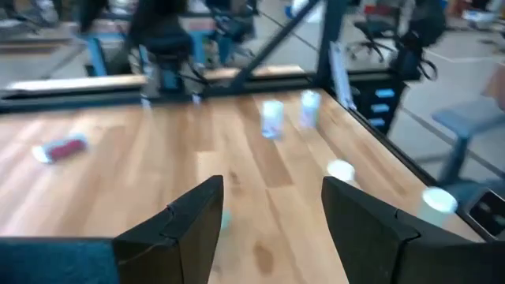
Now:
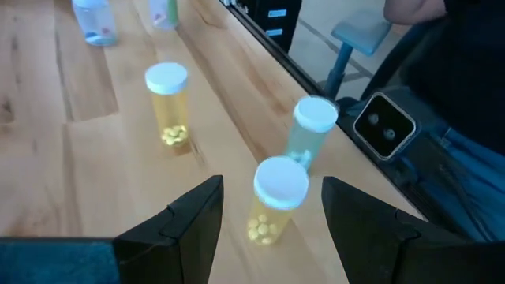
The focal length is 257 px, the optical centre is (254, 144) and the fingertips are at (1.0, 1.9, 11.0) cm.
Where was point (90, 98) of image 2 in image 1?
[273, 173]
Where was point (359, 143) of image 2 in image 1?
[473, 225]
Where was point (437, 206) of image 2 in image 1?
out of view
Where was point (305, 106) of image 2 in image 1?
[430, 194]
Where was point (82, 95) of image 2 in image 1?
[269, 171]
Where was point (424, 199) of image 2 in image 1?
out of view
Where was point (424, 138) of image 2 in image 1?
out of view
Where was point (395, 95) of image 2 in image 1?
[497, 189]
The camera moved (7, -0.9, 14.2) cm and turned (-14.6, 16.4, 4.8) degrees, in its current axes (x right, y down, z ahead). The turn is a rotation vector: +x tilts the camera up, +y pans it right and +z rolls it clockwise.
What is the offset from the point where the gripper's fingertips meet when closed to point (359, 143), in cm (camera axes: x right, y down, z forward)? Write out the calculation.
Same point in image 1: (473, 225)
Lens distortion: small
Without the rotation = (473, 225) rotated by (14.6, -16.4, -4.8) degrees = (366, 137)
Disparity in x = 366 − 359 = 7 px, too small to triangulate
Depth ≈ 22.9 cm
Right of the camera = (x − centre x) × depth ÷ focal length = (359 − 254) × 22.9 ÷ 257 = 9.4 cm
Down from the camera = (y − centre y) × depth ÷ focal length = (143 − 144) × 22.9 ÷ 257 = -0.1 cm
Offset = (right, down, depth) − fingertips = (9.4, -0.1, 22.9) − (1.0, 1.9, 11.0) = (8.4, -2.0, 11.9) cm
Between the fingers? no
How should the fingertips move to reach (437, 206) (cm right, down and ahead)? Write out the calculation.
Same point in image 1: out of view, so can't triangulate
Depth ≈ 19.4 cm
Right of the camera ≈ 14.1 cm
Down from the camera ≈ 4.8 cm
Offset = (right, down, depth) − fingertips = (14.1, 4.8, 19.4) − (1.0, 1.9, 11.0) = (13.1, 2.9, 8.4) cm
Between the fingers? no
